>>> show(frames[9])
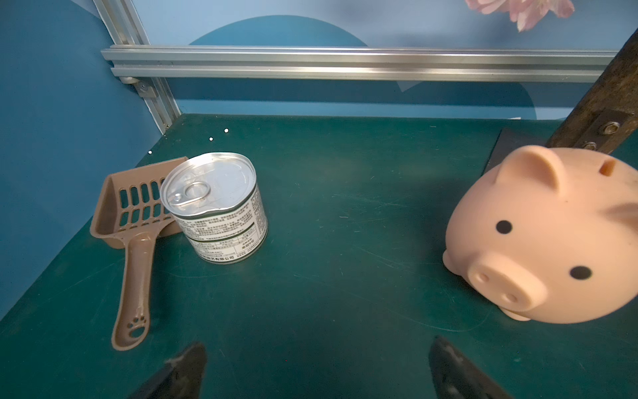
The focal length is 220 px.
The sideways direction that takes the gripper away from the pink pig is left.
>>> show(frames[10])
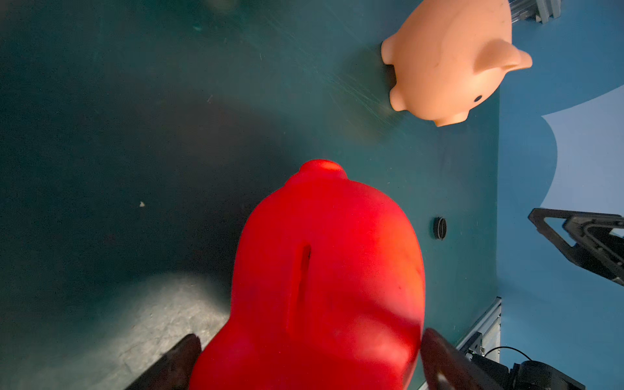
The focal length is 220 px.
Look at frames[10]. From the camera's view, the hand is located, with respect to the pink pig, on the left.
